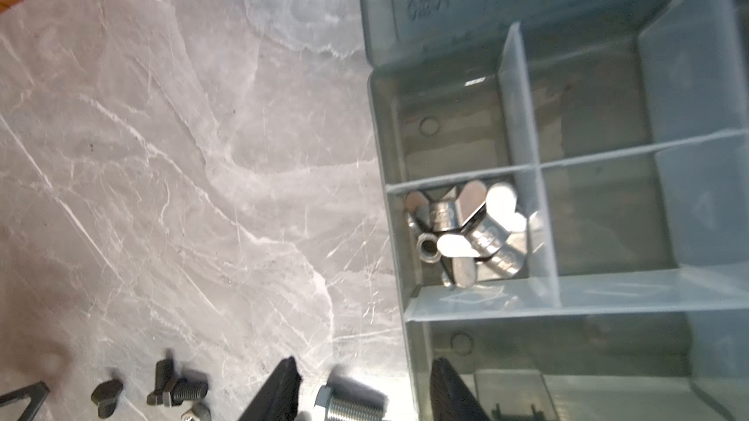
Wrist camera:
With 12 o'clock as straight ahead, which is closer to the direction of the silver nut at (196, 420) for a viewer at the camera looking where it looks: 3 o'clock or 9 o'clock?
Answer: 9 o'clock
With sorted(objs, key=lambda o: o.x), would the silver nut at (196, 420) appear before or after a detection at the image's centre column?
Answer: before
